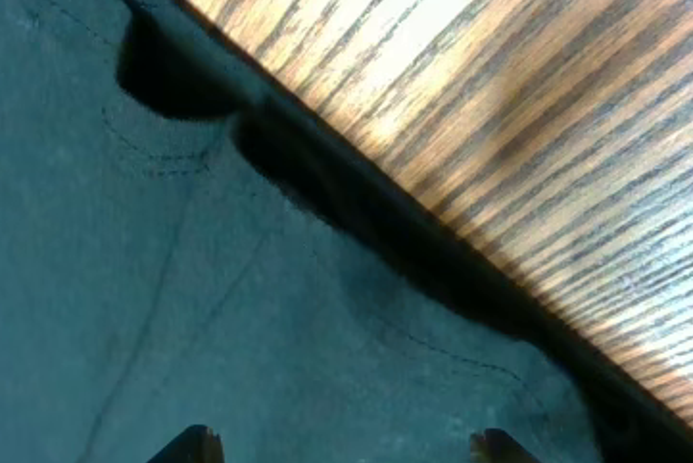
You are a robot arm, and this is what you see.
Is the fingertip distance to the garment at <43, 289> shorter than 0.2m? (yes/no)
Yes.
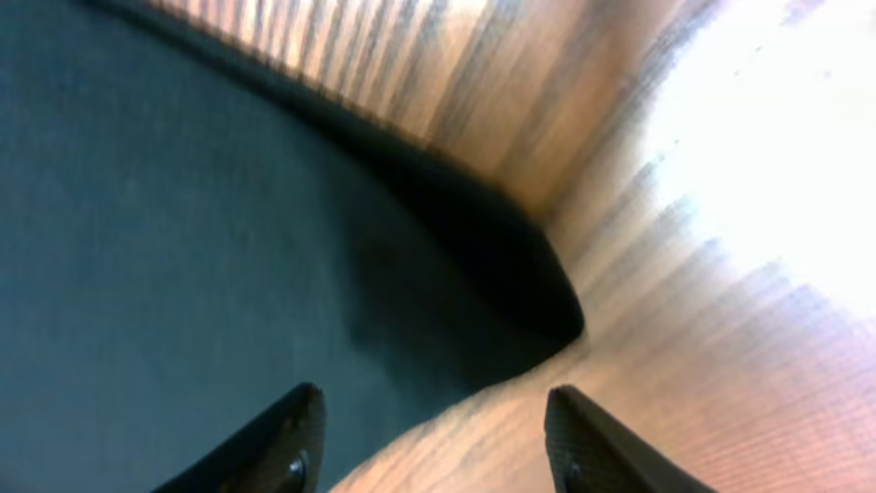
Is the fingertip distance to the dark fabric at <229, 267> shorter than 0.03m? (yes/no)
No.
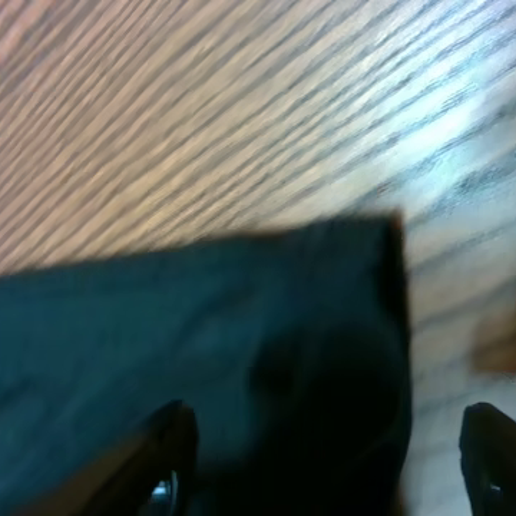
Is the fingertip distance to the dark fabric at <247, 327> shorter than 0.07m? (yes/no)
Yes.
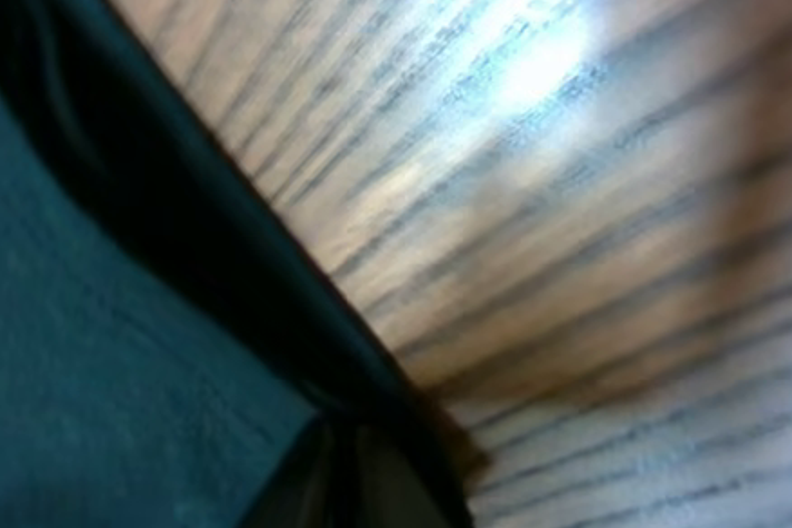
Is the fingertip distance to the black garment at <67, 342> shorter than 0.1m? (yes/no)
Yes.
